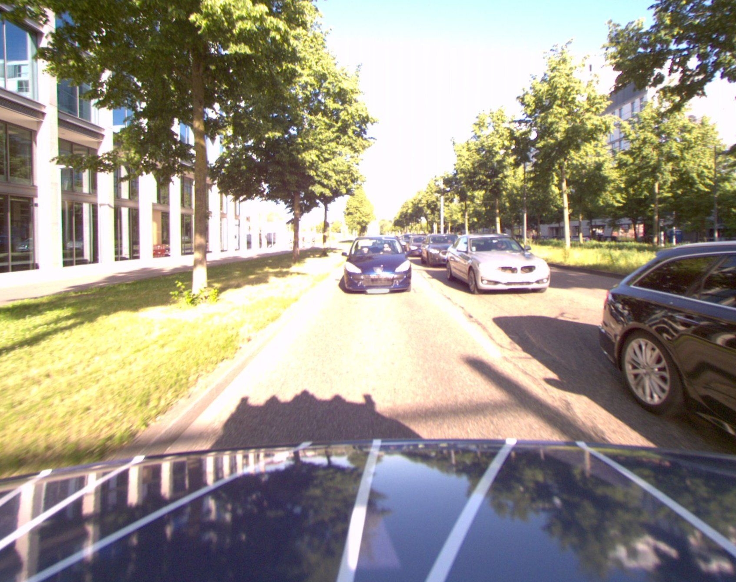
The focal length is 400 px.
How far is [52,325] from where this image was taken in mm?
7461

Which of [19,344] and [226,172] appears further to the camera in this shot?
[226,172]

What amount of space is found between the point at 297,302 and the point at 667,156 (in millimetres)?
29226

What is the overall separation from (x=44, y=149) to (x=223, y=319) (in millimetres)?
16342

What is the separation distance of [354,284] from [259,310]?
244cm

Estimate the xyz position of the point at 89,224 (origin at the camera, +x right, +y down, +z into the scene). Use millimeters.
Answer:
(-17436, -4213, 24974)

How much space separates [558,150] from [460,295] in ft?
39.7

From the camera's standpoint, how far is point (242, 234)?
43.5m

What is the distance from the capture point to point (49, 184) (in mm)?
17327

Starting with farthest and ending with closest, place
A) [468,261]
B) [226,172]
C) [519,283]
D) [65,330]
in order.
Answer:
[226,172] → [468,261] → [519,283] → [65,330]

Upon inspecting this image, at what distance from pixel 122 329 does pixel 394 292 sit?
229 inches

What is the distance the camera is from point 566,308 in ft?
28.1

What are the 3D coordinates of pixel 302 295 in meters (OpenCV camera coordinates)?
(-1.63, 0.07, 10.17)

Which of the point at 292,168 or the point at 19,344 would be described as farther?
the point at 292,168

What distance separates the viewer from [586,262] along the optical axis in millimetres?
15595

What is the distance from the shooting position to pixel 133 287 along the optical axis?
1349 centimetres

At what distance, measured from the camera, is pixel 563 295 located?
10.3m

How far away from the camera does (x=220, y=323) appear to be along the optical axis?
724 cm

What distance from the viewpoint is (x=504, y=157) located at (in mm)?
24888

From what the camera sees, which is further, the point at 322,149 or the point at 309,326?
the point at 322,149

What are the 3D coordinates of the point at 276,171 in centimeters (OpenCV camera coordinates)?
(-363, -473, 1538)

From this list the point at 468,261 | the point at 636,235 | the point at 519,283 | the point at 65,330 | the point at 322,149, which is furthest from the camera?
the point at 636,235

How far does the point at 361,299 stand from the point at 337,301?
2.02ft
